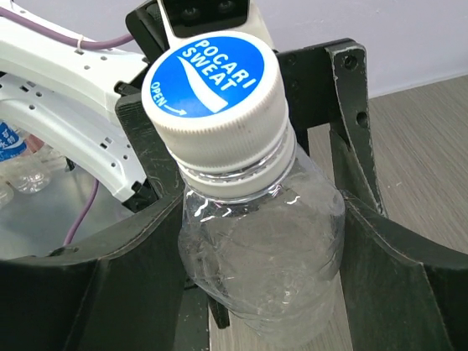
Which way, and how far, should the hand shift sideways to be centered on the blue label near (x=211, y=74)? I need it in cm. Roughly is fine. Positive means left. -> +1
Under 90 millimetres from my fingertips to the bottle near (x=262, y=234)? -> Yes
